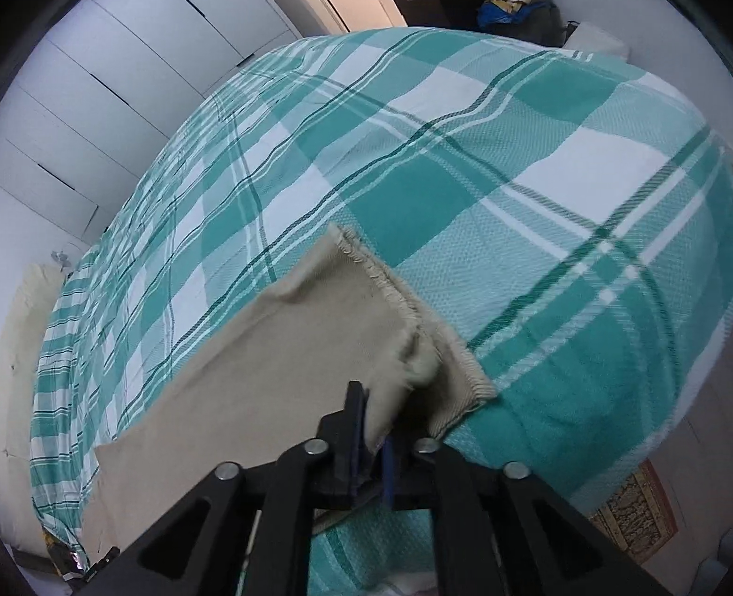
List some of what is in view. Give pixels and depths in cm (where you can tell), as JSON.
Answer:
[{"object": "bed cover", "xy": [508, 157], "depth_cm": 15.0}, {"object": "patterned rug", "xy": [635, 514]}, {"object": "frayed leg hem", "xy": [400, 313], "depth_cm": 13.7}]

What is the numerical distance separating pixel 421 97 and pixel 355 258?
17.5cm

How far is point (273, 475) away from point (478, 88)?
279 mm

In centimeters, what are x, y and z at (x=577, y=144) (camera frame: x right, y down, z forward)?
(12.7, -9.7, 12.3)

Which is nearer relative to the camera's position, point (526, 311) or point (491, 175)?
point (526, 311)

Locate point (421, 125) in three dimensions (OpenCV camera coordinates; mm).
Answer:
(43, -139, 199)

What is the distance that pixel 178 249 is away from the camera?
350 millimetres

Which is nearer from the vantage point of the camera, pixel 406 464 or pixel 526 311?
pixel 406 464

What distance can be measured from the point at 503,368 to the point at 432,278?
6.0cm

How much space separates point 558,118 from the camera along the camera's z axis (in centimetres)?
13.5

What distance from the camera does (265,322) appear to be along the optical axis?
7.13 inches

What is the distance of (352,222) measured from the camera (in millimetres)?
193

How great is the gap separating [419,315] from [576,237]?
8.7 cm

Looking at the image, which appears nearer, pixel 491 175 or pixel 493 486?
pixel 493 486

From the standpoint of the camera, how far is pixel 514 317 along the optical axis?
0.370ft

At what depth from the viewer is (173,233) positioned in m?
0.387

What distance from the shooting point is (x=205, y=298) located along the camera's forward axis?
26.3 cm

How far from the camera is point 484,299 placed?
0.125 m
